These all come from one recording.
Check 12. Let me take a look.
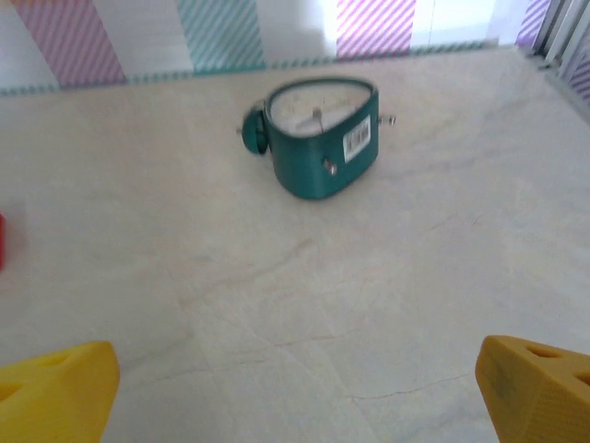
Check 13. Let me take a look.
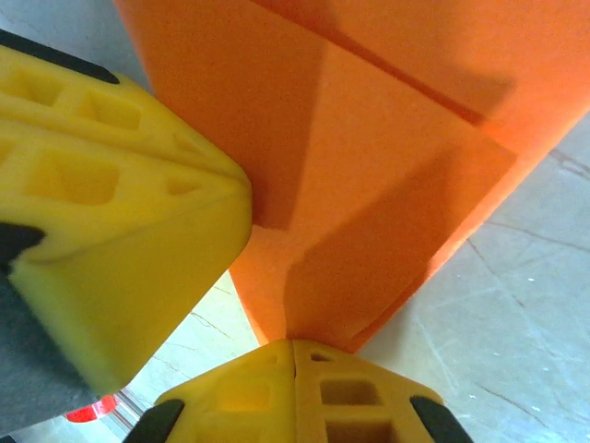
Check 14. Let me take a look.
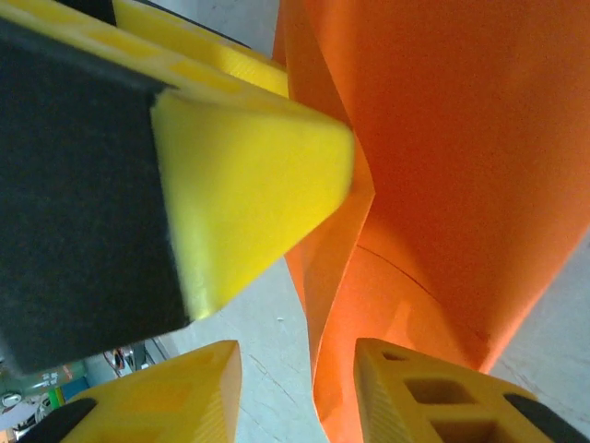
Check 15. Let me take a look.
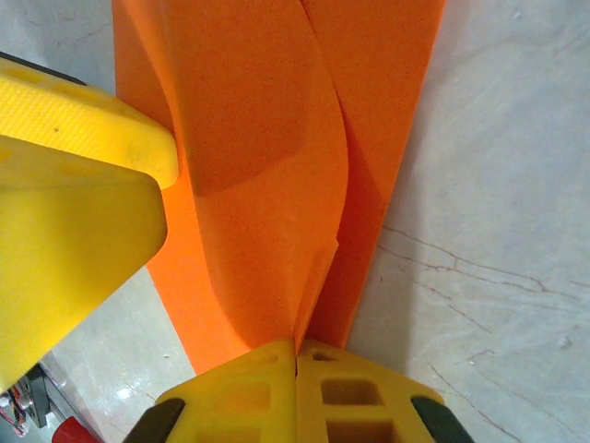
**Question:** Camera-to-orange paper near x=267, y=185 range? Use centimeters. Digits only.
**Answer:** 8.1

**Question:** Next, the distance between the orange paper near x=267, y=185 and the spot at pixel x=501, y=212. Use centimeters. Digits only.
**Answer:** 4.6

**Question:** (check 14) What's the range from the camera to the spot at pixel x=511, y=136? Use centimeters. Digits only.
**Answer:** 6.9

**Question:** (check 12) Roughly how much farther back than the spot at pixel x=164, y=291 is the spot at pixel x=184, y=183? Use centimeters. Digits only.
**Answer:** 6.6

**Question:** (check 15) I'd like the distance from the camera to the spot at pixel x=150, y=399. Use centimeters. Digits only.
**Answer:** 16.5

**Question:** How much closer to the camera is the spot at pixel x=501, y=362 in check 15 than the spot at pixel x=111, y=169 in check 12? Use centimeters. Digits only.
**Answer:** 25.2

